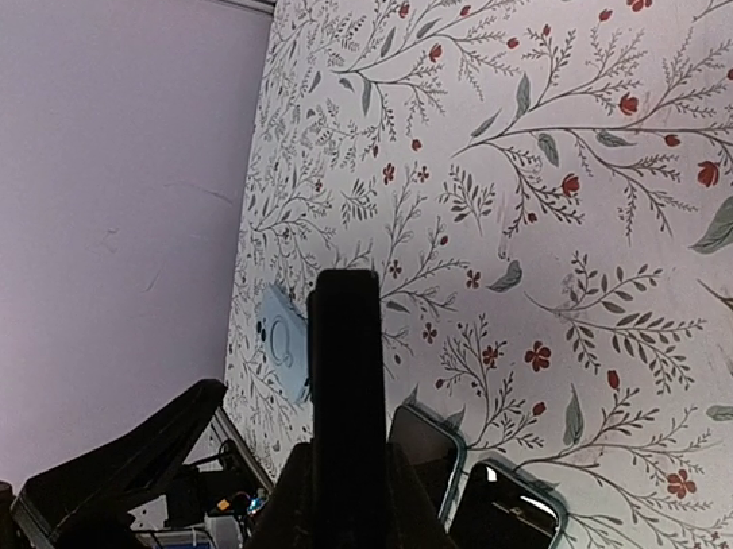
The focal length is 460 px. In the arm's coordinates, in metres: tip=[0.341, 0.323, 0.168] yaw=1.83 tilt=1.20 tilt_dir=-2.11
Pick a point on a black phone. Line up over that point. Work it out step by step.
Black phone: pixel (435, 449)
Where the gripper would land: (654, 383)
Error right in the picture: about -0.149 m
Error up in the picture: about -0.040 m
Picture right, in the arm's axes = (cos(yaw), sin(yaw)) = (cos(1.83), sin(1.83)) = (-0.256, 0.967)
Picture up, in the arm's axes = (-sin(yaw), cos(yaw)) = (-0.967, -0.256)
Move = error right * picture right + error up * picture up = -0.149 * (-0.256, 0.967) + (-0.040) * (-0.967, -0.256) = (0.077, -0.134) m
Goal = tip + move = (0.341, 0.323) + (0.077, -0.134) = (0.418, 0.189) m
Distance to move = sqrt(0.077^2 + (-0.134)^2) = 0.155 m
Lined up already (within 0.02 m)? 0.155 >= 0.02, so no
